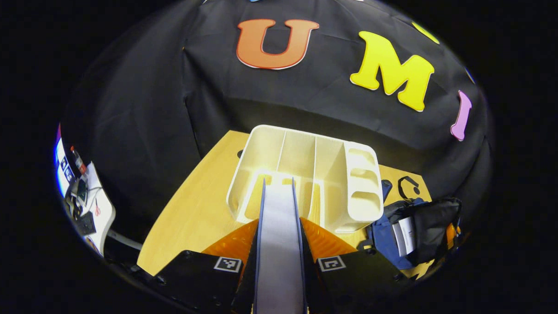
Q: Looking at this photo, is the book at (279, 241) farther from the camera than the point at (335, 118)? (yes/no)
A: No.
